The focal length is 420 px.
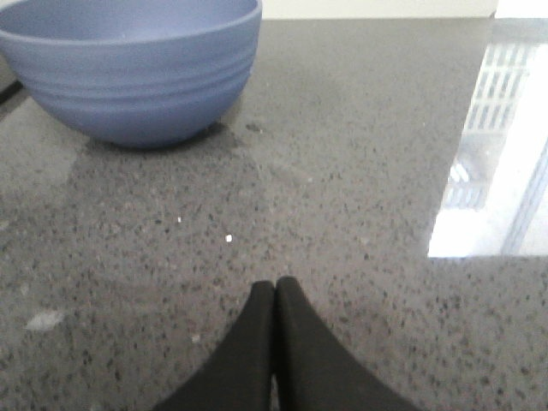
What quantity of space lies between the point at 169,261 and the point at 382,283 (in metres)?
0.089

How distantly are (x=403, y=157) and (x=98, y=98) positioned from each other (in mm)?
171

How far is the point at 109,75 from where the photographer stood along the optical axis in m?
0.193

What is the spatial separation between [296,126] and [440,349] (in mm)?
175

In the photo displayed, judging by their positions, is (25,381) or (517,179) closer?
(25,381)

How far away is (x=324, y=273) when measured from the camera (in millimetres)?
174

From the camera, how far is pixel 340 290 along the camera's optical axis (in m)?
0.167

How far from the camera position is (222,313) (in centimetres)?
15.7

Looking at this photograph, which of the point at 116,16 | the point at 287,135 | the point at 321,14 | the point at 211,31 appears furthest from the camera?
the point at 321,14

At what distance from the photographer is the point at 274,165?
0.794 ft

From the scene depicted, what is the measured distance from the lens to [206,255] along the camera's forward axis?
0.182m

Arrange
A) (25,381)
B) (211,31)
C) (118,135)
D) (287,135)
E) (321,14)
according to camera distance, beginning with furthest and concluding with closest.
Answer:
(321,14) > (287,135) > (118,135) > (211,31) > (25,381)

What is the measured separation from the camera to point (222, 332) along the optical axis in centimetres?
15.1

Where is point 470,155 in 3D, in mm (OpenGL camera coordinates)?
(116, 25, -254)

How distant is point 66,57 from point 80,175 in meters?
0.070

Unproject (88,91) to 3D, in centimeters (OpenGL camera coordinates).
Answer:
(-8.9, 5.0, -20.0)

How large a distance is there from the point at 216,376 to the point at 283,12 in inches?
20.92

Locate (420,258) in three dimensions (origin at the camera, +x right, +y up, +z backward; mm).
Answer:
(62, -27, -182)

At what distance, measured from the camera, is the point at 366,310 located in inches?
6.27

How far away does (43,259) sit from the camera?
0.592 feet

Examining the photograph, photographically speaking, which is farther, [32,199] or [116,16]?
[116,16]

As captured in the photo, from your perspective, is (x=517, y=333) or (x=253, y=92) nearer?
(x=517, y=333)

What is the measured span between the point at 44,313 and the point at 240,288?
0.073m
